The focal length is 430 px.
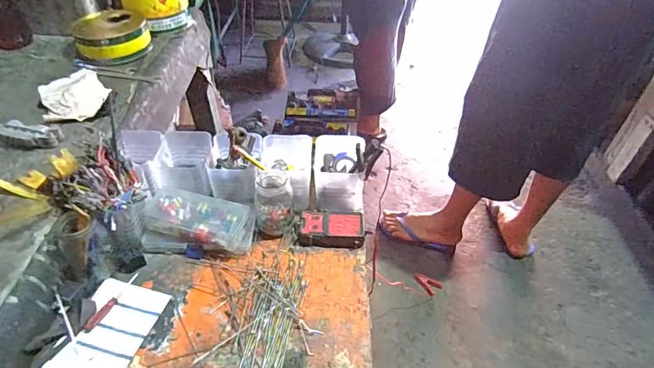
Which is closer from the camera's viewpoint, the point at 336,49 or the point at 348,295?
the point at 348,295

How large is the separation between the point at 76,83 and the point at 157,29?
26.8cm

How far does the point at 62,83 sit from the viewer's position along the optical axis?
2.947 feet

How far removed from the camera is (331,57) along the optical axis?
2156mm

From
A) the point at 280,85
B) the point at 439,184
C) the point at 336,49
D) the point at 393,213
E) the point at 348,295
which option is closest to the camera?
the point at 348,295

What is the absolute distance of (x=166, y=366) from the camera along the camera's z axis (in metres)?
0.553

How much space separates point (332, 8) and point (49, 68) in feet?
5.105

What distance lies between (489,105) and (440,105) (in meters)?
0.940

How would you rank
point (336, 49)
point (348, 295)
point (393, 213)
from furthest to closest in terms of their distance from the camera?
1. point (336, 49)
2. point (393, 213)
3. point (348, 295)

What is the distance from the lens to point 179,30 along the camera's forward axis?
1120mm

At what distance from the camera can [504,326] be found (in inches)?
45.22

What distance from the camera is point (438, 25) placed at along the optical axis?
2.231 metres

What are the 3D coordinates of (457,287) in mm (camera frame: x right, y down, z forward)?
(381, 304, 1251)

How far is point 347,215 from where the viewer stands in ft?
2.343

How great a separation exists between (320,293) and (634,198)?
1.250 metres

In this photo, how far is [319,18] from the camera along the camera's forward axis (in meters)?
2.291

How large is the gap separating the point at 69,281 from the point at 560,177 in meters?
1.100

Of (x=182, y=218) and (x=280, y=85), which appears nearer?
(x=182, y=218)

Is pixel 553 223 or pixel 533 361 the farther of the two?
pixel 553 223

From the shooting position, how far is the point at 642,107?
1360 mm

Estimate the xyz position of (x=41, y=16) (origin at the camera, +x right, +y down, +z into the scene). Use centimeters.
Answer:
(-71.1, -41.8, 106.5)

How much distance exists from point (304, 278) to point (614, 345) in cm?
93.4

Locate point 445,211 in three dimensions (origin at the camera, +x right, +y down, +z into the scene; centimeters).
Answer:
(34.9, 8.0, 125.3)
